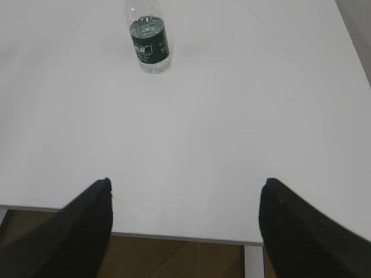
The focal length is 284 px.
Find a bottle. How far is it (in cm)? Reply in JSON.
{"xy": [150, 40], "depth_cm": 46.4}
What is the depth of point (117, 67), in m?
0.529
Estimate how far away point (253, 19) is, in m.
0.585
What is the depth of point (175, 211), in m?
0.360
